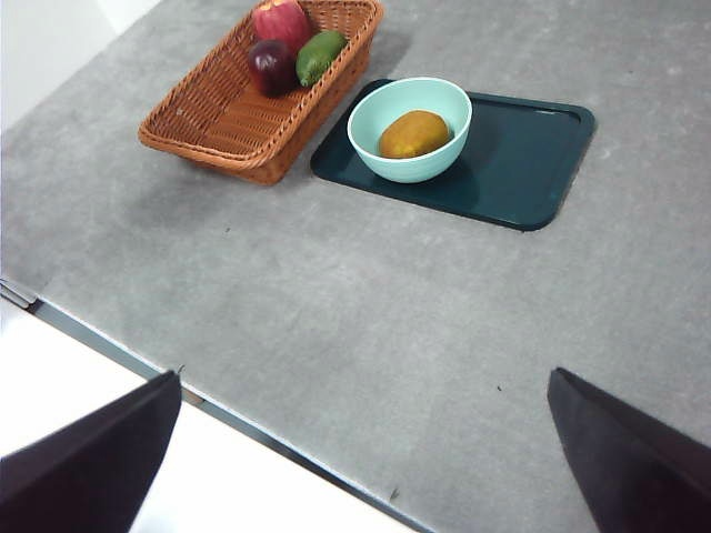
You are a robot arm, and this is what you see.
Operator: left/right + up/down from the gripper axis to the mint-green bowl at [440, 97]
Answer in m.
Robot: right 0.08 meters, up 0.05 meters
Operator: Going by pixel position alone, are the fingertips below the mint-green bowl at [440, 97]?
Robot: yes
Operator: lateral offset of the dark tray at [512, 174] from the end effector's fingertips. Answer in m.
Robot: right 0.14 meters
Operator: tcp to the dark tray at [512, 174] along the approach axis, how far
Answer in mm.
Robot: ~378 millimeters
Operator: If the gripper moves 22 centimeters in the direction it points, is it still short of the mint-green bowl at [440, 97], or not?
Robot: yes
